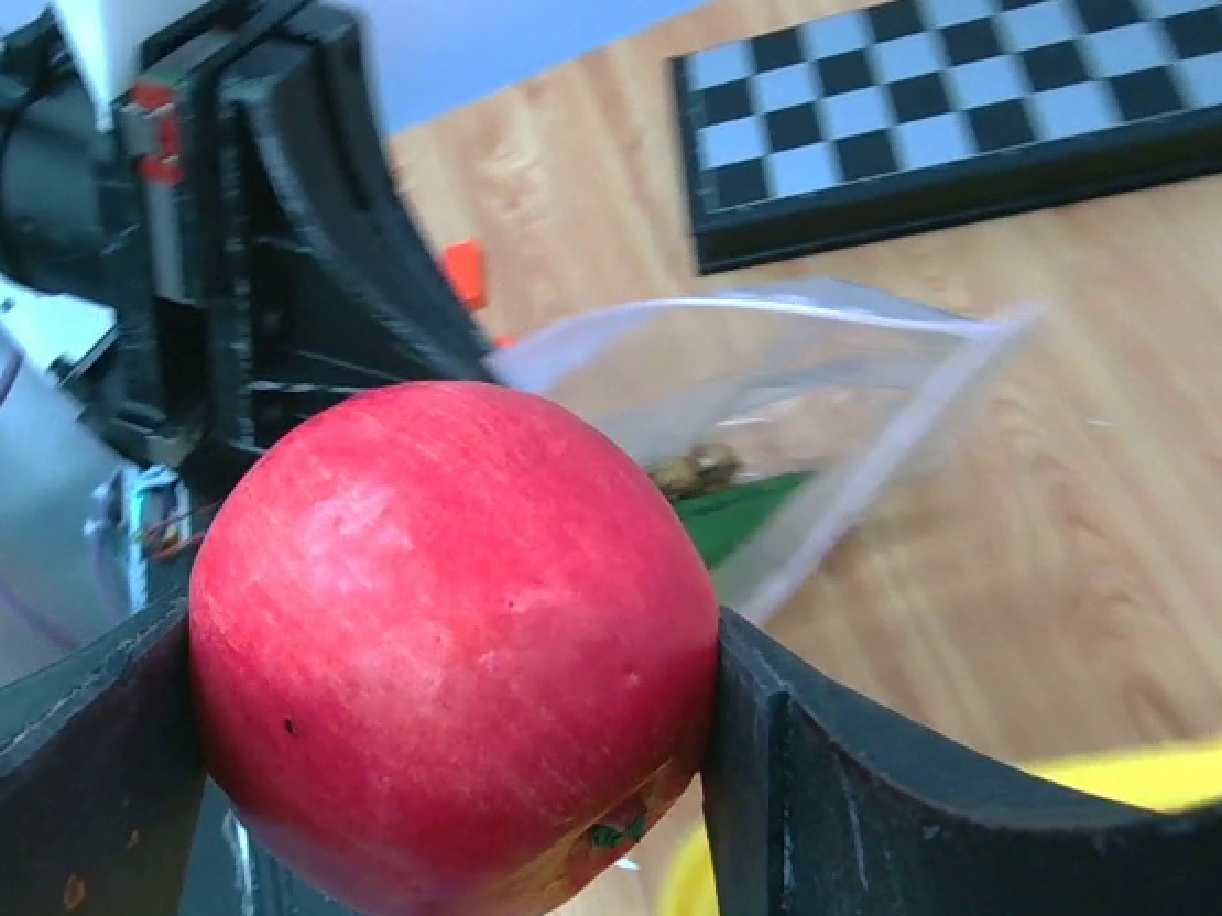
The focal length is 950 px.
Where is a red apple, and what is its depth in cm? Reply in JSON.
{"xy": [454, 608], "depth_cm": 10.7}
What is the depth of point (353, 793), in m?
0.108
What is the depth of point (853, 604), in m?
0.465
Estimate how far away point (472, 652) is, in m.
0.106
